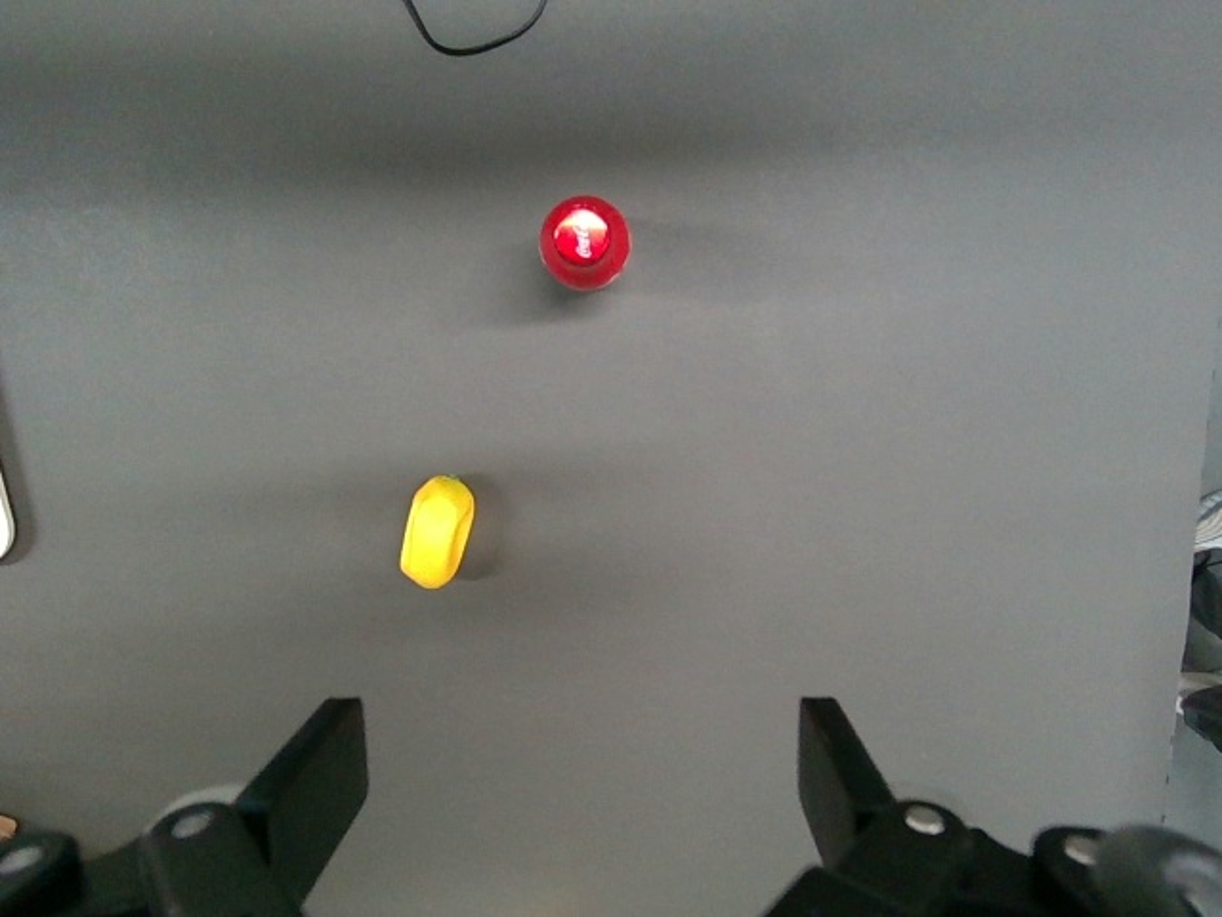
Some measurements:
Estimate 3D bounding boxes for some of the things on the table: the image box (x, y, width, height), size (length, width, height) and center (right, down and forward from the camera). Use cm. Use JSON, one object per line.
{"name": "yellow block", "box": [401, 476, 74, 112], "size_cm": [7.7, 4.2, 4.3], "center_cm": [-12.4, 5.0, 53.7]}

